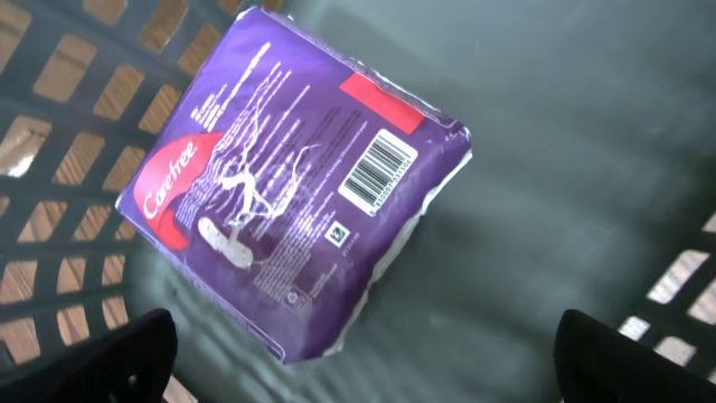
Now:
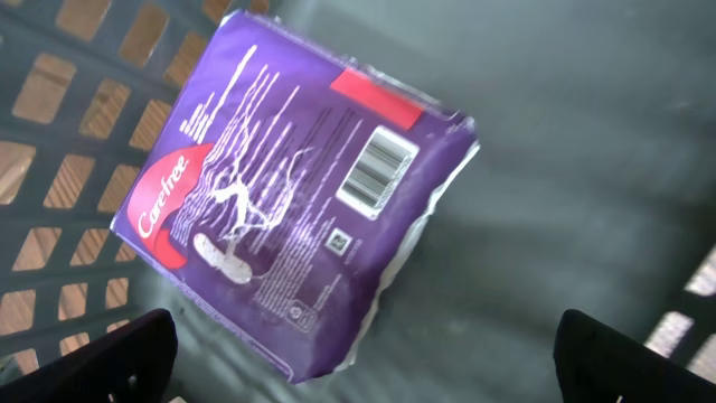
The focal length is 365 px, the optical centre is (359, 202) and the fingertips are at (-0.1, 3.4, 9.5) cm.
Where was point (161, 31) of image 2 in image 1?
[179, 21]
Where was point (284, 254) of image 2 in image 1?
[285, 243]
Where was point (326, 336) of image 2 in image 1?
[318, 321]
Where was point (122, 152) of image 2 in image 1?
[131, 134]
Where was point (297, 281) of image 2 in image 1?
[295, 268]
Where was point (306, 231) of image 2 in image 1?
[307, 222]
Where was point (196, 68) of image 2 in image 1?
[210, 59]
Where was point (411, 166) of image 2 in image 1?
[409, 168]
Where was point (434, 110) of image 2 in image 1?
[434, 118]
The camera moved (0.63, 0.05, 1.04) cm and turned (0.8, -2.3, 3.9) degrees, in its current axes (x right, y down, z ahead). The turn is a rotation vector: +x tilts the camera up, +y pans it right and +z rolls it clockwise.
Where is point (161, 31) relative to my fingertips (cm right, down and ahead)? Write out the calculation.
Same point in image 1: (179, 21)
Lens distortion: small
Without the rotation = (179, 21) rotated by (-0.8, 2.3, -3.9) degrees = (187, 43)
Parallax in x = 187 - 161 = 26 px
Pixels from centre = 187 - 359 = -172 px
Depth = (focal length · move right - pixels from centre · move ahead) / parallax = (365 · 0.63 - (-172) · 1.04) / 26 = (229.95 - (-178.88)) / 26 = 408.83 / 26 = 15.7 cm
Right of the camera ≈ -8.6 cm
Down from the camera ≈ -7.5 cm
From the fingertips = (right, down, depth) - fingertips = (-8.6, -7.5, 15.7) - (-0.1, 3.4, 9.5) = (-8.5, -10.9, 6.2) cm
If I closed now, would that point be between the fingertips? no
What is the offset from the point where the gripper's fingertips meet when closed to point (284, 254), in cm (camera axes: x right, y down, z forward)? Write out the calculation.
Same point in image 1: (285, 243)
Lens distortion: small
Without the rotation = (285, 243) rotated by (-0.8, 2.3, -3.9) degrees = (303, 252)
Parallax in x = 303 - 284 = 19 px
Pixels from centre = 303 - 359 = -56 px
Depth = (focal length · move right - pixels from centre · move ahead) / parallax = (365 · 0.63 - (-56) · 1.04) / 19 = (229.95 - (-58.24)) / 19 = 288.19 / 19 = 15.2 cm
Right of the camera = (x - centre x) · depth / focal length = (284 - 359) · 15.2 / 365 = -3.1 cm
Down from the camera = (y - centre y) · depth / focal length = (254 - 202) · 15.2 / 365 = 2.2 cm
From the fingertips = (right, down, depth) - fingertips = (-3.1, 2.2, 15.2) - (-0.1, 3.4, 9.5) = (-3.0, -1.2, 5.7) cm
If I closed now, would that point be between the fingertips? no
